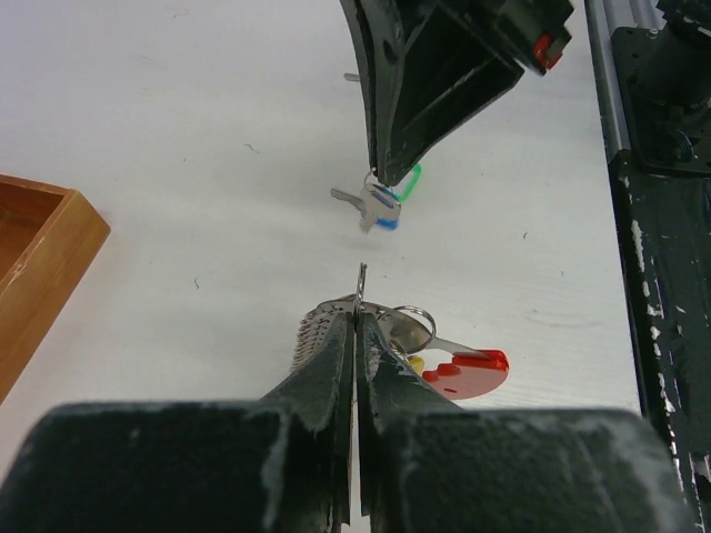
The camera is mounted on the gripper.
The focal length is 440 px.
Operator: Distance of the spot at pixel (532, 373) from the lens in inches? A rough figure will do.
Robot: 11 inches
Operator: In this image, which is closer: the spot at pixel (37, 32) or the spot at pixel (677, 133)?
Robot: the spot at pixel (677, 133)
Operator: Which is closest to the camera between the spot at pixel (237, 27) and the spot at pixel (133, 258)?
Robot: the spot at pixel (133, 258)
Operator: Looking at this photo, would you say the spot at pixel (370, 335) is nearer to the camera than the spot at pixel (688, 420)?
Robot: yes
Operator: how far between the spot at pixel (532, 373) and the spot at pixel (37, 32)
[inches] A rough figure will do.
Robot: 24 inches
